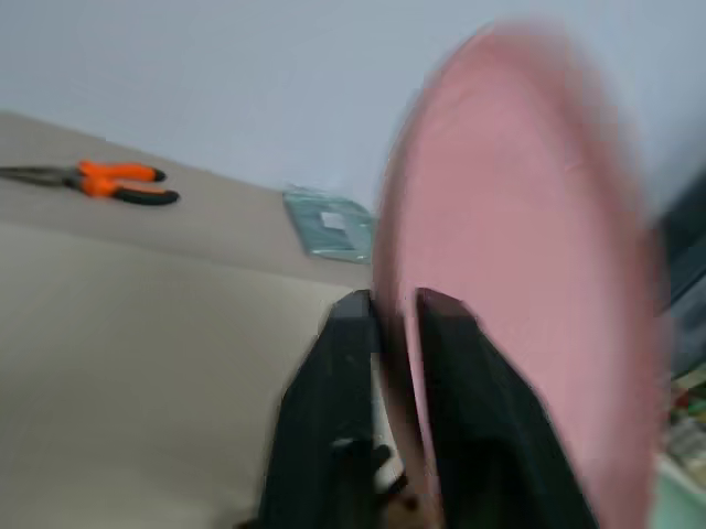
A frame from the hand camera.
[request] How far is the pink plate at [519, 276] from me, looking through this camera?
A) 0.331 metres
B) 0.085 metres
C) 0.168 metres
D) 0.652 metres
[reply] C
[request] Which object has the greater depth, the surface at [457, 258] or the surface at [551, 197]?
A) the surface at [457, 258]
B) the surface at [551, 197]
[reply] B
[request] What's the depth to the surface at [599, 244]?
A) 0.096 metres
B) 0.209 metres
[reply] B
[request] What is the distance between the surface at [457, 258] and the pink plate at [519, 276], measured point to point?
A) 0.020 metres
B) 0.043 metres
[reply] B
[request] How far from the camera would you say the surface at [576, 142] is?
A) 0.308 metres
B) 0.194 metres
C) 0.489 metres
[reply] B
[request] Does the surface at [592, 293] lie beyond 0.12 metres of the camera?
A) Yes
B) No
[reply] A
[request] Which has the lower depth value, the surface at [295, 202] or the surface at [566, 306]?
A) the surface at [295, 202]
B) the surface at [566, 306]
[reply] B
